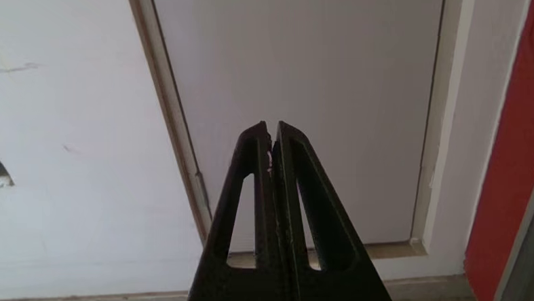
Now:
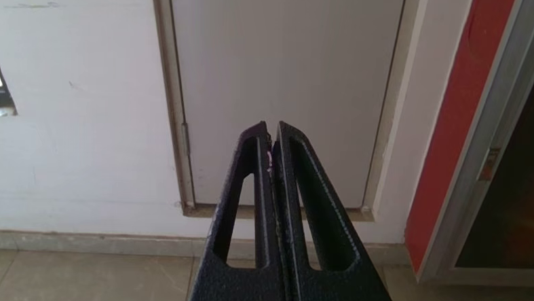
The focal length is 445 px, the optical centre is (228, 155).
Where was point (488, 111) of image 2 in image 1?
out of view
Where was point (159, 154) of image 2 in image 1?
[174, 209]
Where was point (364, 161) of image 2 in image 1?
[408, 191]
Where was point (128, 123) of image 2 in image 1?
[135, 180]
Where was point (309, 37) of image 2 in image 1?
[330, 64]
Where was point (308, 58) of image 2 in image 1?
[332, 87]
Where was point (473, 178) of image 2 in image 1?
out of view
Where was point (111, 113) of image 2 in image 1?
[115, 172]
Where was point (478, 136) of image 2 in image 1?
out of view
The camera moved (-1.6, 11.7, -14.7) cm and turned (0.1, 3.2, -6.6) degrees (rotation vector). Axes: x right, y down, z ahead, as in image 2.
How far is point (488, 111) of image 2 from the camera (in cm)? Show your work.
Match in image 1: out of view, so can't triangulate
Depth: about 83.7 cm
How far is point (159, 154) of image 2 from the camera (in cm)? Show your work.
Match in image 1: (174, 209)
Lens distortion: small
Corrected for the turn = (174, 209) rotated by (-0.1, -3.2, 6.6) degrees = (143, 202)
Parallax in y = 202 - 154 = 48 px
Pixels from centre = 202 - 155 = 47 px
Depth = (focal length * move down - pixels from centre * move ahead) / parallax = (445 * 11.7 - 47 * (-14.7)) / 48 = (5206.5 - (-690.9)) / 48 = 5897.4 / 48 = 122.9 cm
